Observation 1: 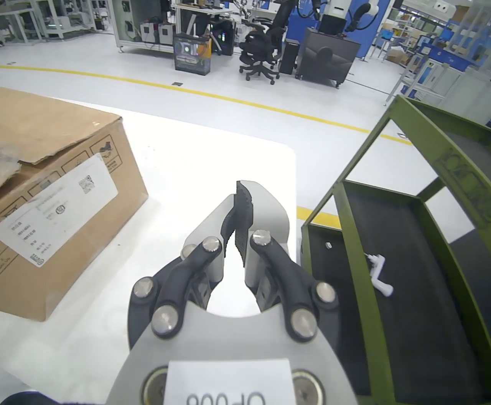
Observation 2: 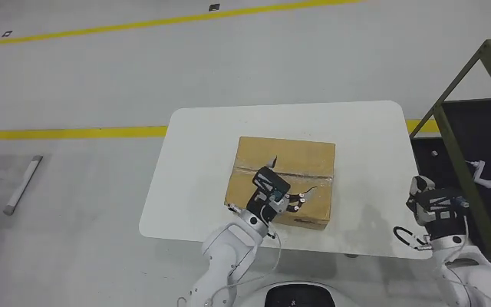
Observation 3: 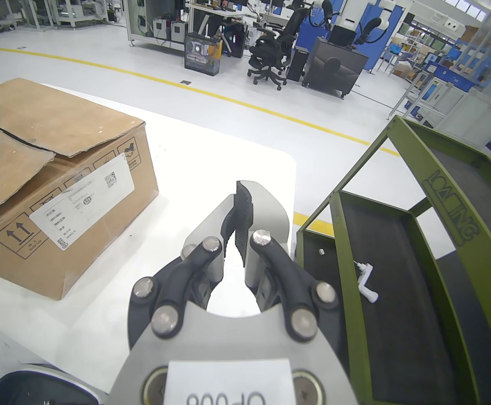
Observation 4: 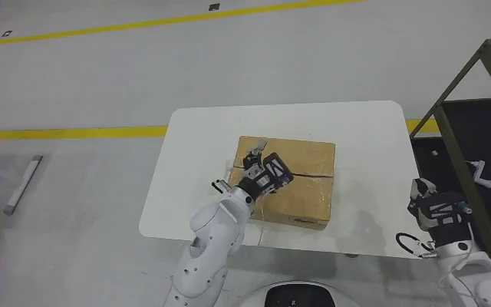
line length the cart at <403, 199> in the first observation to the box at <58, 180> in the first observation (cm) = 100.2
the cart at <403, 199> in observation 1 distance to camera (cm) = 70.4
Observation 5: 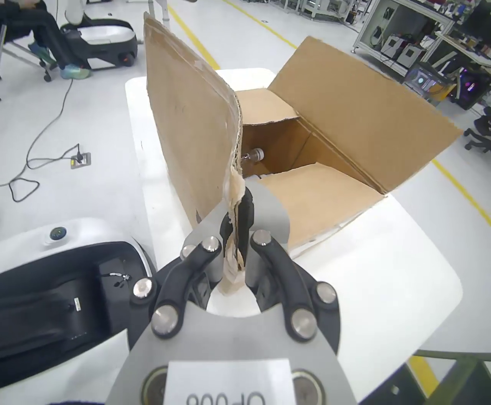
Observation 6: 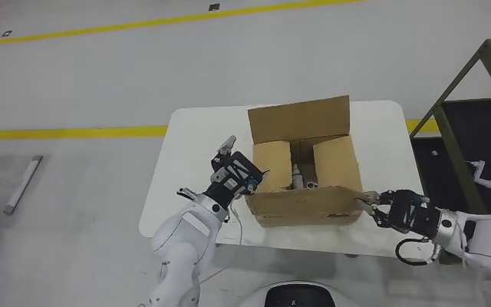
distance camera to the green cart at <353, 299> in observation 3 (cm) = 47.3
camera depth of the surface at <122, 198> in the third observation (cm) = 29.4
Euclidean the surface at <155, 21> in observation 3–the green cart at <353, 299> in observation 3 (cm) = 386.7
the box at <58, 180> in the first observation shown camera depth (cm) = 18.9
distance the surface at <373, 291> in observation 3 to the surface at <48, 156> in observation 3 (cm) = 76.5
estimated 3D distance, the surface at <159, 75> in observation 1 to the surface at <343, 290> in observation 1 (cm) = 292.7
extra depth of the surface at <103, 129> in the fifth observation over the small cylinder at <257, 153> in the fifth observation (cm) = 87.4
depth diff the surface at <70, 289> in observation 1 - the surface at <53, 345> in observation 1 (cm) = 4.2
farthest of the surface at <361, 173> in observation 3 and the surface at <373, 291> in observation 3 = surface at <361, 173> in observation 3
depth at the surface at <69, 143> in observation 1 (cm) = 19.0
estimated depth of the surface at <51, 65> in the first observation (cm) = 226.3
